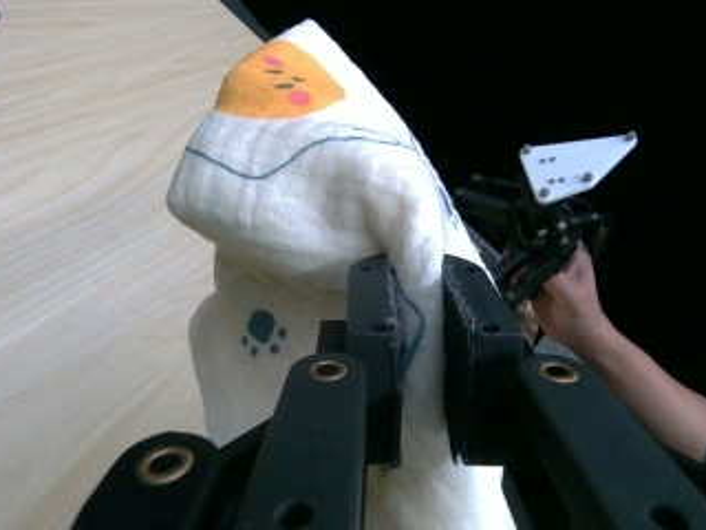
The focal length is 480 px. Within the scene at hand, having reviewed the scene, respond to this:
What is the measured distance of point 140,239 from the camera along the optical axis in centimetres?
31.5

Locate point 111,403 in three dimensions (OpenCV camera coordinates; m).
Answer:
(-0.125, 0.072, 0.252)

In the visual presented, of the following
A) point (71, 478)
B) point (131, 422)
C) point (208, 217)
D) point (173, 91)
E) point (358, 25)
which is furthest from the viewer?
point (358, 25)

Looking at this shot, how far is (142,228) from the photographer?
321 mm

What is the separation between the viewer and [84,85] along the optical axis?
0.363 meters

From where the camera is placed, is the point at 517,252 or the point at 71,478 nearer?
the point at 71,478

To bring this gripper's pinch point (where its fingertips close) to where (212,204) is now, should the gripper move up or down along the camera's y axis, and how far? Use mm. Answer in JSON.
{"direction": "up", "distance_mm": 23}

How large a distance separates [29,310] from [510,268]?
0.314 meters

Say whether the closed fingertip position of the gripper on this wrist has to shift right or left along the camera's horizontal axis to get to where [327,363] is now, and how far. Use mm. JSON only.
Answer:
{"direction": "left", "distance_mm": 18}

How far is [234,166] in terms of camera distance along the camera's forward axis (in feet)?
0.395

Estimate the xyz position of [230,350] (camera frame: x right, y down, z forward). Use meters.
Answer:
(-0.041, 0.028, 0.162)

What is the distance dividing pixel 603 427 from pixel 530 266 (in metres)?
0.331

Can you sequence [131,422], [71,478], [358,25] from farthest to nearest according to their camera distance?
[358,25] > [131,422] > [71,478]

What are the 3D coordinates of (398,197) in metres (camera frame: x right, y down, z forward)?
(0.010, -0.015, 0.104)

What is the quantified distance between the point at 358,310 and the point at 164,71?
0.411 meters

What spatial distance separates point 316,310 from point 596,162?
0.991ft

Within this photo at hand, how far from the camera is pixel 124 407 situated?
0.254m

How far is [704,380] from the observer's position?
3.993ft

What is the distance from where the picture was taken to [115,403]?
0.253 m

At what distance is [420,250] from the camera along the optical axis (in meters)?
0.099

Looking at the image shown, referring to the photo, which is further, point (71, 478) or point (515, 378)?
point (71, 478)

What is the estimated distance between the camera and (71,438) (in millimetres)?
235

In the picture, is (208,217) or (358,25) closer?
(208,217)

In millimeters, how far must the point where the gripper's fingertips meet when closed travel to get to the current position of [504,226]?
312

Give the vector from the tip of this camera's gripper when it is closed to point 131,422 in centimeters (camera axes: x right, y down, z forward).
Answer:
(-12.9, 7.4, 13.9)

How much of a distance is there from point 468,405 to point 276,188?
68 millimetres

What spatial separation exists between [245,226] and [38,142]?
27.4 cm
